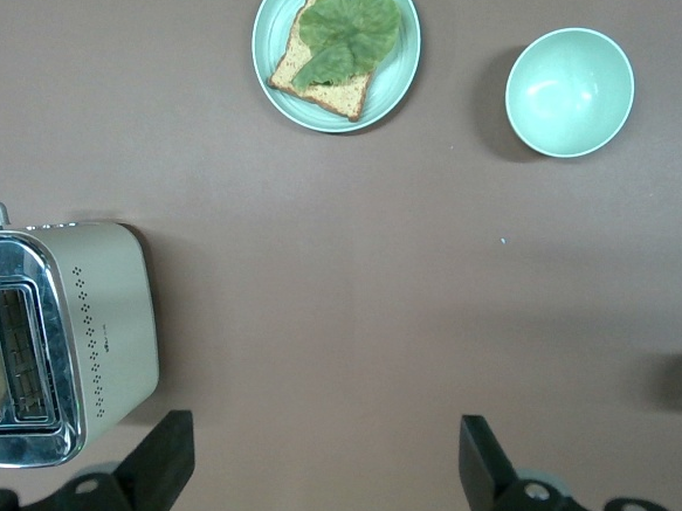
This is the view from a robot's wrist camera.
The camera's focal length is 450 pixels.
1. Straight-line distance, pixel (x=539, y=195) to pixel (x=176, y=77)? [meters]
About 0.48 metres, straight-line.
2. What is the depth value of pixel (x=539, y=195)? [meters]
Maybe 0.55 metres.
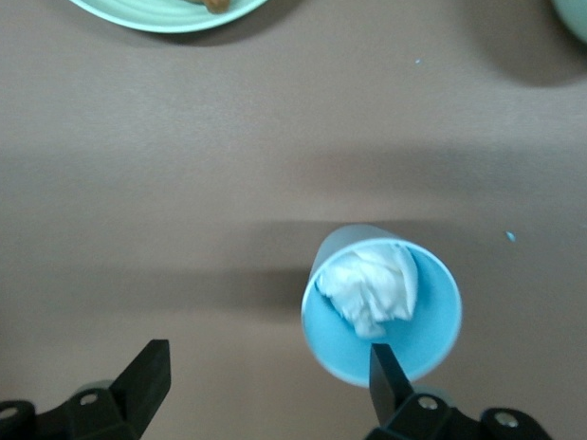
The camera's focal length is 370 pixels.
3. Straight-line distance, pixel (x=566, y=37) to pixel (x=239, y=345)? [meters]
About 0.30 metres, straight-line.
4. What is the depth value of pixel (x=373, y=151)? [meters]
Maybe 0.24 metres.
